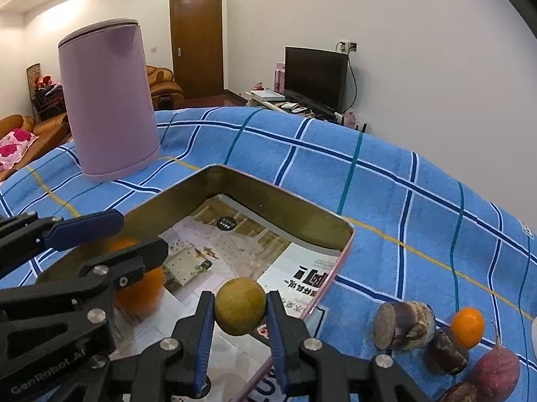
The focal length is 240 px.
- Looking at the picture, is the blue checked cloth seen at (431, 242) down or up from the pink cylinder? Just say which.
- down
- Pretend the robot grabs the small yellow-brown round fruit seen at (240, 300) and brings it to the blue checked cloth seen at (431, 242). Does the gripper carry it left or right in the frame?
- right
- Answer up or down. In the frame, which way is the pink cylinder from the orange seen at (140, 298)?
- up
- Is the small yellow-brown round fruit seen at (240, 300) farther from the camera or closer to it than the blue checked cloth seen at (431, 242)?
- closer
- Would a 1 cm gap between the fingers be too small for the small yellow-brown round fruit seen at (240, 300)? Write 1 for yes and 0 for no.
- 1
